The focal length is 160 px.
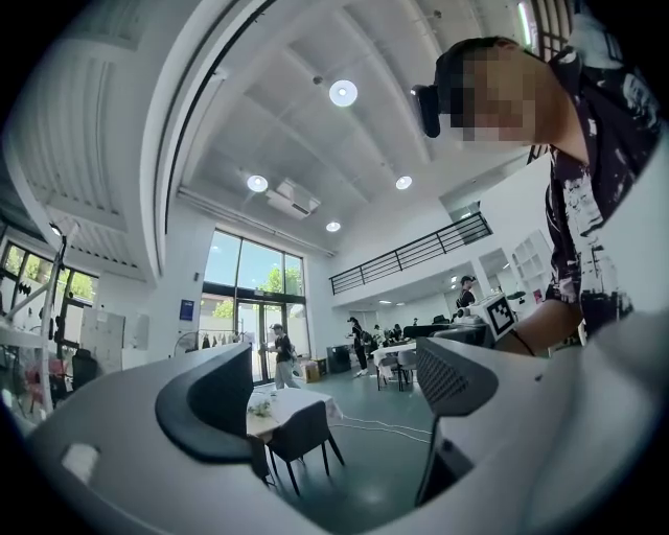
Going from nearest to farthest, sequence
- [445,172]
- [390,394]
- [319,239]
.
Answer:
[390,394] → [445,172] → [319,239]

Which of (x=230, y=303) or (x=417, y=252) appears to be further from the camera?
(x=417, y=252)

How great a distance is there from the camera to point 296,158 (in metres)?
4.163

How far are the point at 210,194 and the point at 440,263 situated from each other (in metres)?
7.393

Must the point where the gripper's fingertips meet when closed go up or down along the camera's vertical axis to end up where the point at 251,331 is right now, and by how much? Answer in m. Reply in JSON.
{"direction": "down", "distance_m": 1.808}

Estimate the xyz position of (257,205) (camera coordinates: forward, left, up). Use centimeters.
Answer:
(494.8, 274.2, 210.7)

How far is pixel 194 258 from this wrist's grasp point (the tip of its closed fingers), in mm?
4721

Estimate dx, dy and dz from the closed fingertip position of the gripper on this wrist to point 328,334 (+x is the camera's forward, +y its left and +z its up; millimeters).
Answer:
(5784, 325, -2656)

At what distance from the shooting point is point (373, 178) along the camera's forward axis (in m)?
5.416

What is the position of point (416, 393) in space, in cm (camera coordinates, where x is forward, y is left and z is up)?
(204.2, -132.7, -212.9)

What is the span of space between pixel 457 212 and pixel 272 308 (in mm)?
8016

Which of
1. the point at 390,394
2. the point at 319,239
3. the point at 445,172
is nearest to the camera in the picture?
the point at 390,394

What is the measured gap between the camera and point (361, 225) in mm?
6680

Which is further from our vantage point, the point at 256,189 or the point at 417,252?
the point at 417,252

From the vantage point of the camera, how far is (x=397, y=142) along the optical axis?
4.309 m

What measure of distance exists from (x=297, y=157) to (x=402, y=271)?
4.969 metres

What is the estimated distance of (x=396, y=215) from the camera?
5.698 metres

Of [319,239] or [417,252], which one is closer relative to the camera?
[417,252]

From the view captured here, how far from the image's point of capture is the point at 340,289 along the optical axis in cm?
671.3

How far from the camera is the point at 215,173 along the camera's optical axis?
145.42 inches

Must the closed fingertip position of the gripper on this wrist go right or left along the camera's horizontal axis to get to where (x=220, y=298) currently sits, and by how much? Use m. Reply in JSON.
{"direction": "left", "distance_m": 3.129}

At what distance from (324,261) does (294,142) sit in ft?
16.043

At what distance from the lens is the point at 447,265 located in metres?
4.197

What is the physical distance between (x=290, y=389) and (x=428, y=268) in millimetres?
4818

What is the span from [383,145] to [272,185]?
3.933 metres

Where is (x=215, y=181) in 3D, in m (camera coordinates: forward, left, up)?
(3.907, 3.810, 2.676)

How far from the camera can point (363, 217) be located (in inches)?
263.81
